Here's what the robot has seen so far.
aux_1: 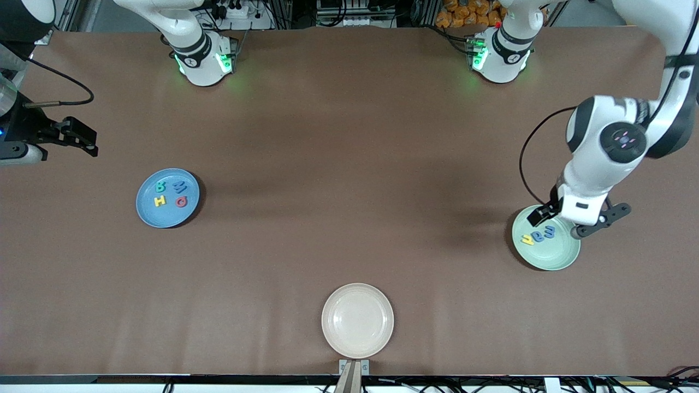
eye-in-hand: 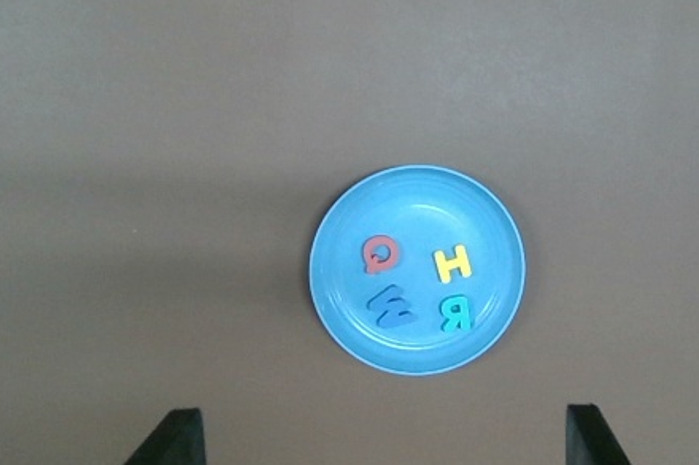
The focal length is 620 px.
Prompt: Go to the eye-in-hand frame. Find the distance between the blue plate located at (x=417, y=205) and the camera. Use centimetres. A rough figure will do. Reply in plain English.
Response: Along the camera's viewing axis, the blue plate located at (x=417, y=205) is 57 centimeters out.

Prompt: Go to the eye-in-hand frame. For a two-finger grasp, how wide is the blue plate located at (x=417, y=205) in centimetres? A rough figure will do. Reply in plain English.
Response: The blue plate located at (x=417, y=205) is roughly 20 centimeters across.

